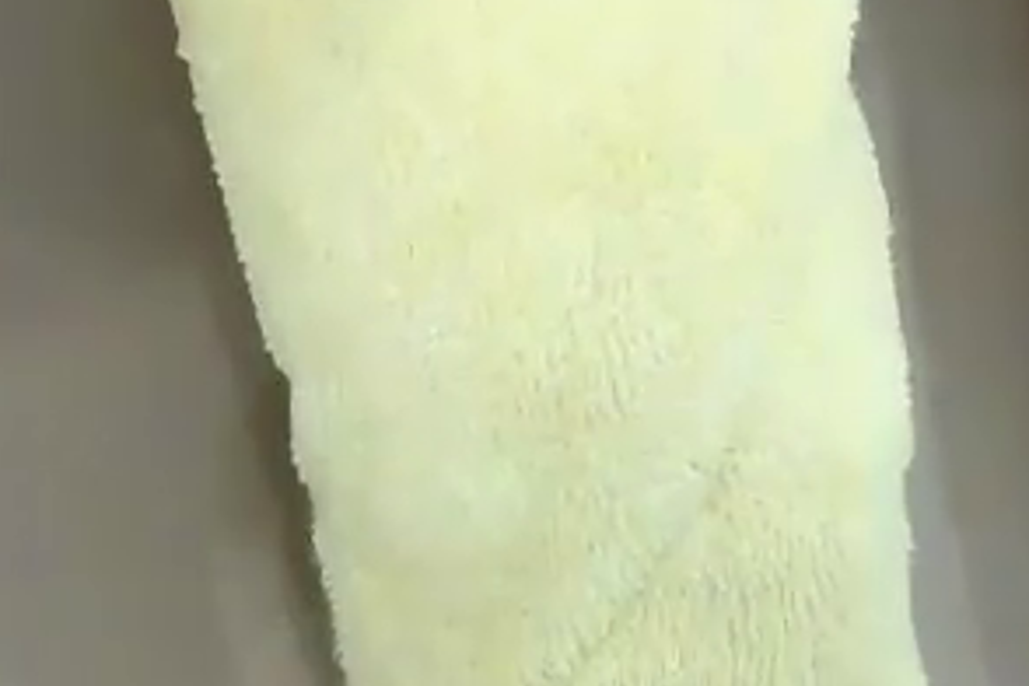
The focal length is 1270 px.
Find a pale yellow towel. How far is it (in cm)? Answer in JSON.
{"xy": [582, 376], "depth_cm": 12.7}
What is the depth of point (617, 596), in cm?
13.4
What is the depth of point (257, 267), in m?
0.134
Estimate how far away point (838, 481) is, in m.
0.143
